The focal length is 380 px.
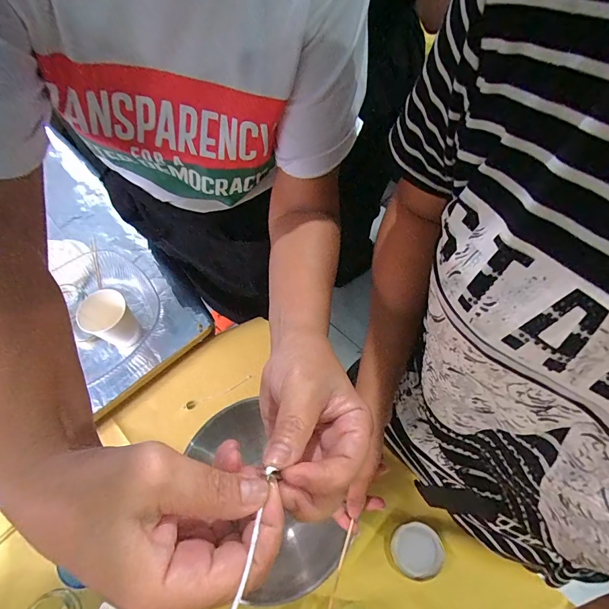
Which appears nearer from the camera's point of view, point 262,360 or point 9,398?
point 9,398

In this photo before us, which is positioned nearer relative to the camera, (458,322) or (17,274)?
(458,322)

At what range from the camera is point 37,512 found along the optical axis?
0.543 ft

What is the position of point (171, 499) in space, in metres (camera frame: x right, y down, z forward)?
(-0.061, 0.089, 0.173)

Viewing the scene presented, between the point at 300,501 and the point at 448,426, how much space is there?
0.464 feet

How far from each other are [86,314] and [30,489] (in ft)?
1.633

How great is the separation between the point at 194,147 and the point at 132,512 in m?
0.334

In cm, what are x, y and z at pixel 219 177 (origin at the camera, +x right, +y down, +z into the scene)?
(-9.3, -13.8, 41.5)

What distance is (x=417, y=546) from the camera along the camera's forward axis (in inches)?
21.07

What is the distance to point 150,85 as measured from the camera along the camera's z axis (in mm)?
342

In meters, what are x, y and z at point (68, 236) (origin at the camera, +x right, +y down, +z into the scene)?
(-0.473, -0.135, 0.763)

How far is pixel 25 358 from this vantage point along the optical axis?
0.771 feet

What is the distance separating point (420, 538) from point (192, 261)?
1.804 feet

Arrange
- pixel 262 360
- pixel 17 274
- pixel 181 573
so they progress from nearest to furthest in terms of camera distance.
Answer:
pixel 181 573, pixel 17 274, pixel 262 360

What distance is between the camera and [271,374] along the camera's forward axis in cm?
27.0

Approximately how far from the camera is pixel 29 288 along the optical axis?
276mm

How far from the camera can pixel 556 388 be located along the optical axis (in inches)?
8.00

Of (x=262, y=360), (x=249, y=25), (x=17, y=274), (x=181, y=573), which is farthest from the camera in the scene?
(x=262, y=360)

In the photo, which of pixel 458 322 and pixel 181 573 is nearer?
pixel 181 573

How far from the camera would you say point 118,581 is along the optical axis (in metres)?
0.159

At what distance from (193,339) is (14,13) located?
0.466 m

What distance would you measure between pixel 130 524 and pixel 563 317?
22.0 cm

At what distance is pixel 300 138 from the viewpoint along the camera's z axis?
0.373 metres
